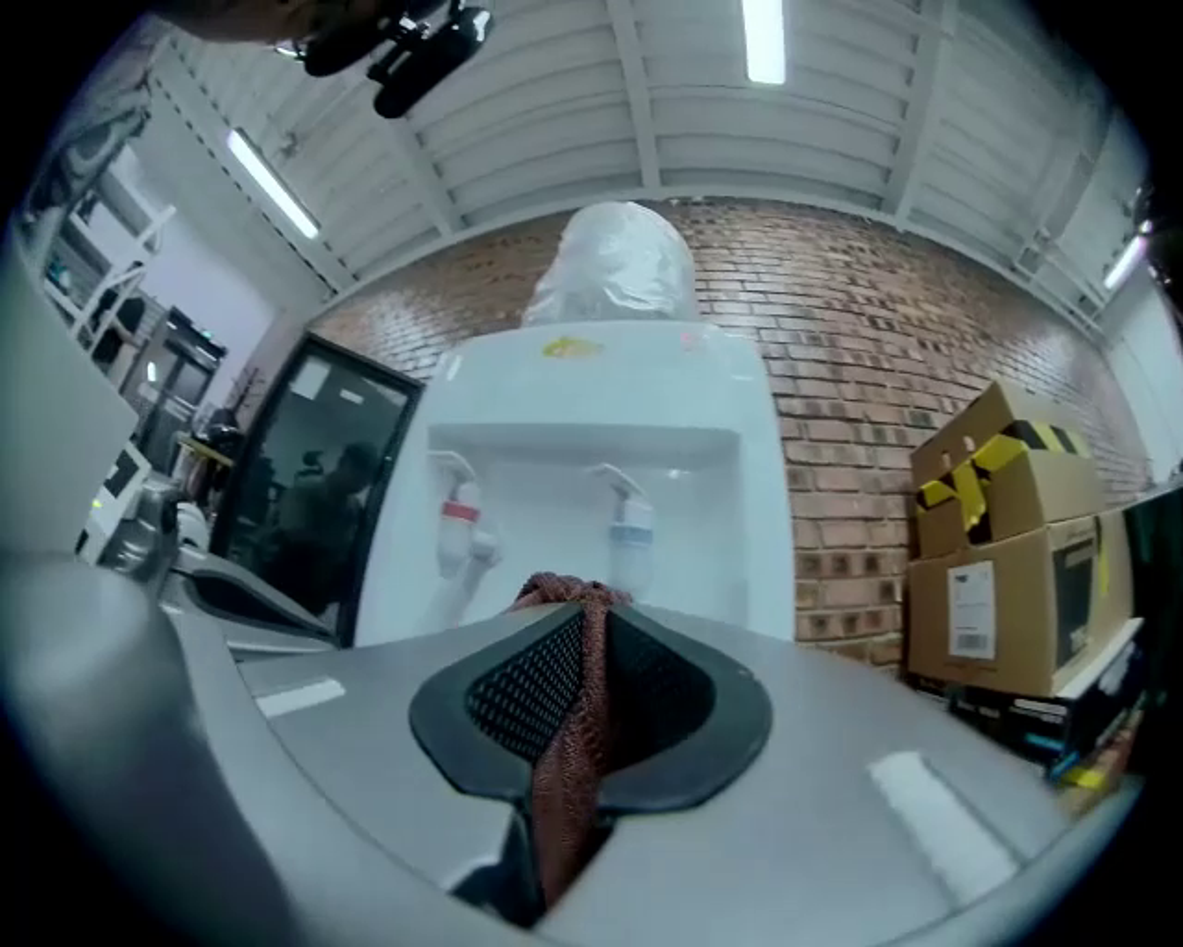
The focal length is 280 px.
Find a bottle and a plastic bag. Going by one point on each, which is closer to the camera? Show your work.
Bottle: pixel (631, 533), depth ≈ 13.7 cm
Plastic bag: pixel (621, 261), depth ≈ 32.0 cm
Comparison: 13.7 < 32.0
Closer: bottle
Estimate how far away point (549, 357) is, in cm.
21.7
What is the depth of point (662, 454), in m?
0.199
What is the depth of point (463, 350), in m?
0.247
